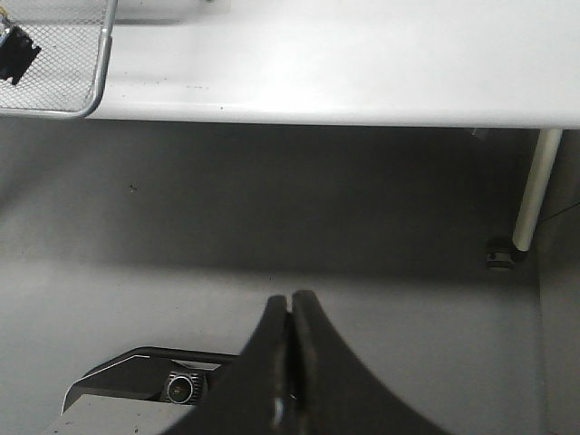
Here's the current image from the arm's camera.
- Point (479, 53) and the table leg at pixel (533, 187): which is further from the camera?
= table leg at pixel (533, 187)
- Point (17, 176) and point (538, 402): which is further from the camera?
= point (17, 176)
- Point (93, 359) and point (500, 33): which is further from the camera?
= point (93, 359)
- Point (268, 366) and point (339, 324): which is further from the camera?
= point (339, 324)
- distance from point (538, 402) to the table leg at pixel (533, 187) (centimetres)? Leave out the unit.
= 43.5
